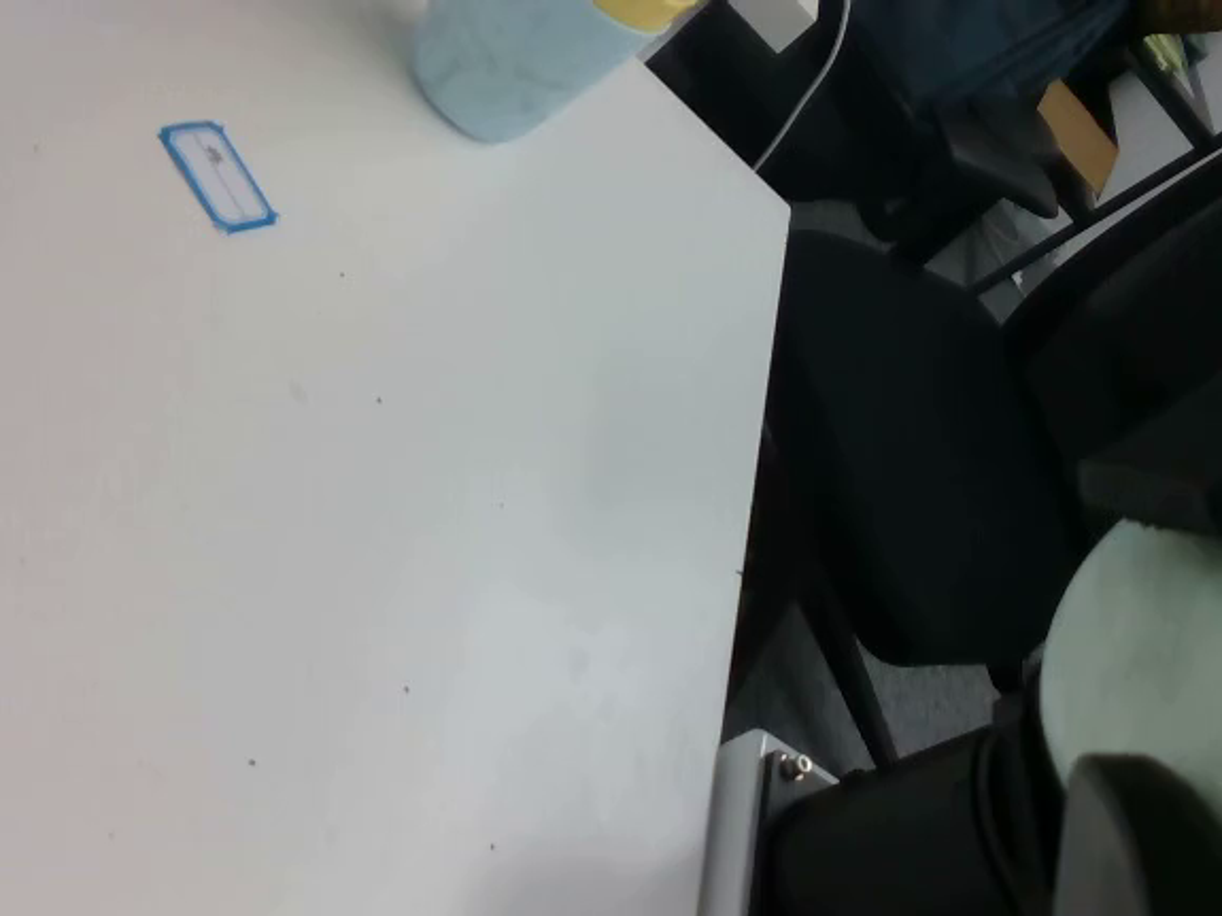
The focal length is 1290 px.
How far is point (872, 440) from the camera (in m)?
1.263
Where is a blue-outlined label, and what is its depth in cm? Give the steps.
Pixel: (217, 173)
Opposite edges: (185, 123), (250, 228)
Size in pixels = sqrt((250 - 185)^2 + (228 - 123)^2) = 123 px
True size: about 4.0 cm
Distance from the camera = focal length * true size / size in pixels = 1290 * 4.0 / 123 = 42.0 cm
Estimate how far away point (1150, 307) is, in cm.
136.6
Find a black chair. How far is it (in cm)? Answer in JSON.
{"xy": [910, 492], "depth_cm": 127.2}
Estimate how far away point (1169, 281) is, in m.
1.350
